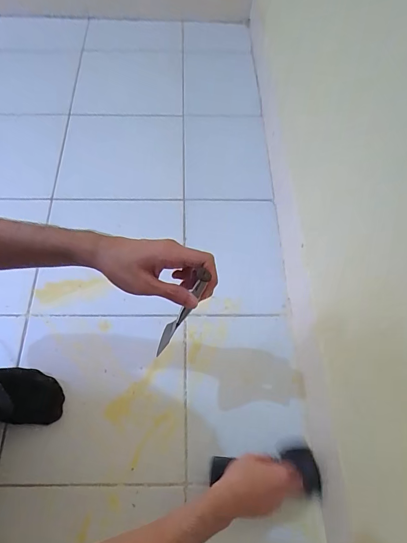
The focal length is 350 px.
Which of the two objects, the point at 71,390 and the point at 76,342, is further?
the point at 76,342

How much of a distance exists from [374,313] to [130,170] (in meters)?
0.855

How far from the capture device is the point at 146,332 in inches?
25.71

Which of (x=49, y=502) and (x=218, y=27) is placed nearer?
(x=49, y=502)

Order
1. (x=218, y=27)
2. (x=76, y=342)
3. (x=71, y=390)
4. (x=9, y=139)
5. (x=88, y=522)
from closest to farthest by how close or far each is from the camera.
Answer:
(x=88, y=522), (x=71, y=390), (x=76, y=342), (x=9, y=139), (x=218, y=27)

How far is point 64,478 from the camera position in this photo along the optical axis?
0.492 metres

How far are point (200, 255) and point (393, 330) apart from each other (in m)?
0.366

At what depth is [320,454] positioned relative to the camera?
0.513 meters

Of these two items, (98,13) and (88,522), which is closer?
(88,522)

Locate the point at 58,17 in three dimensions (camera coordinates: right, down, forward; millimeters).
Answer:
(-484, -809, 1320)

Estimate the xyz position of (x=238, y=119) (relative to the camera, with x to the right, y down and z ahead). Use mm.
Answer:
(88, -389, 1046)

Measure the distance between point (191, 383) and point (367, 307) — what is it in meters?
0.318

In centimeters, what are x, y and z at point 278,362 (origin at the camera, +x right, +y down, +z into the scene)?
(13.7, 17.2, 62.9)

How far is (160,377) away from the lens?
23.40 inches

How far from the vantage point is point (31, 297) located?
2.206 feet

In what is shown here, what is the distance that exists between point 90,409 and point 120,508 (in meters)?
0.165

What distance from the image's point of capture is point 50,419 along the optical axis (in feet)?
1.782

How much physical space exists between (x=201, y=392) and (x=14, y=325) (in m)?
0.377

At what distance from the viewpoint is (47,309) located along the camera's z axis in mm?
664

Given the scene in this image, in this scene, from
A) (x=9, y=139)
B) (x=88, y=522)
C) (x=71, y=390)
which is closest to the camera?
(x=88, y=522)

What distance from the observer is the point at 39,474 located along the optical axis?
493mm

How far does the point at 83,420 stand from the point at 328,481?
40.5 centimetres

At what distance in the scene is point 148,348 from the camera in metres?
0.633
